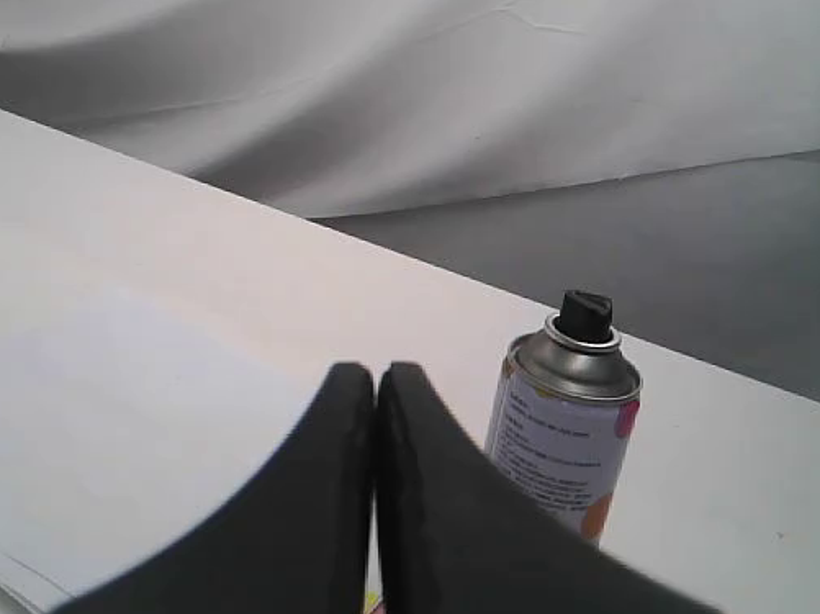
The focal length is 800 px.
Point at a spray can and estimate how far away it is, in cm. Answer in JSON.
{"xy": [562, 426], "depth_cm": 34.2}
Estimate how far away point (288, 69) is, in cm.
116.1
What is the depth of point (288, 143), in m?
1.206
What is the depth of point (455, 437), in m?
0.098
